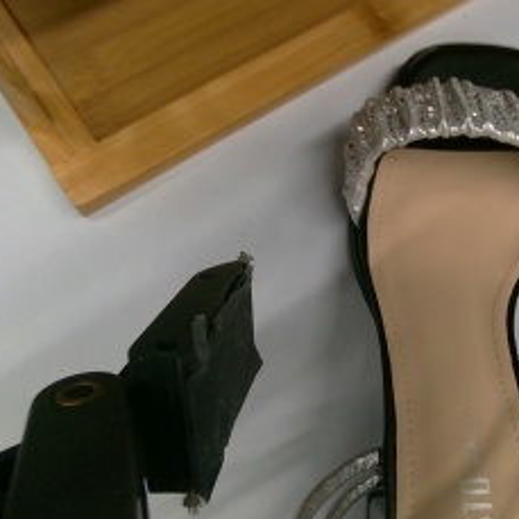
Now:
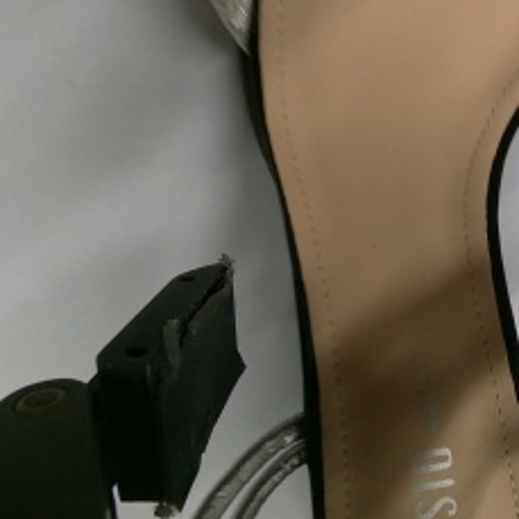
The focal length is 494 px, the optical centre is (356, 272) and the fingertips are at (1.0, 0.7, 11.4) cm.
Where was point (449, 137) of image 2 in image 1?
[484, 281]
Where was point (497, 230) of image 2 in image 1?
out of view
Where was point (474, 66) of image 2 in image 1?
[498, 243]
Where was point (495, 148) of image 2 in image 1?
[511, 289]
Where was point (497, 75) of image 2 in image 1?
[511, 247]
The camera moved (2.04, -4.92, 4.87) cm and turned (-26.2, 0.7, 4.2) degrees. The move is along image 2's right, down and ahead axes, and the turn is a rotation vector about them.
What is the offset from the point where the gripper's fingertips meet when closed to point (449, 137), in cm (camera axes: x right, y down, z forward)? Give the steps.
In image 1: (484, 281)
Lens distortion: small
Without the rotation = (484, 281) rotated by (26.2, -0.7, -4.2) degrees = (482, 30)
Disparity in y = 30 - 137 = -107 px
Pixels from centre = 30 - 272 = -242 px
Depth = (focal length * move down - pixels from centre * move ahead) / disparity = (494 * (-4.92) - (-242) * 4.87) / (-107) = (-2430.48 - (-1178.54)) / (-107) = -1251.94 / (-107) = 11.7 cm
Right of the camera = (x - centre x) * depth / focal length = (449 - 356) * 11.7 / 494 = 2.2 cm
Down from the camera = (y - centre y) * depth / focal length = (137 - 272) * 11.7 / 494 = -3.2 cm
From the fingertips = (right, down, depth) - fingertips = (2.2, -3.2, 11.7) - (1.0, 0.7, 11.4) = (1.2, -3.9, 0.3) cm
Would the fingertips close on that exact spot? no
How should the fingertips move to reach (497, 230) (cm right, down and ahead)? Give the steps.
In image 1: out of view, so can't triangulate
Depth ~ 12.2 cm
Right of the camera = (x - centre x) * depth / focal length = (497 - 356) * 12.2 / 494 = 3.5 cm
Down from the camera = (y - centre y) * depth / focal length = (230 - 272) * 12.2 / 494 = -1.0 cm
From the fingertips = (right, down, depth) - fingertips = (3.5, -1.0, 12.2) - (1.0, 0.7, 11.4) = (2.5, -1.7, 0.8) cm
Would the fingertips close on that exact spot? maybe
